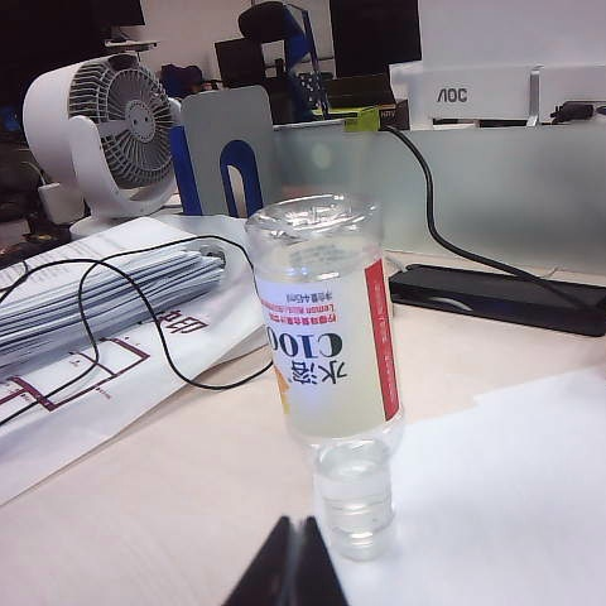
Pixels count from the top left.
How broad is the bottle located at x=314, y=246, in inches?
Roughly 2.3 in
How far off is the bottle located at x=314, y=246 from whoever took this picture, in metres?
Roughly 0.249 m
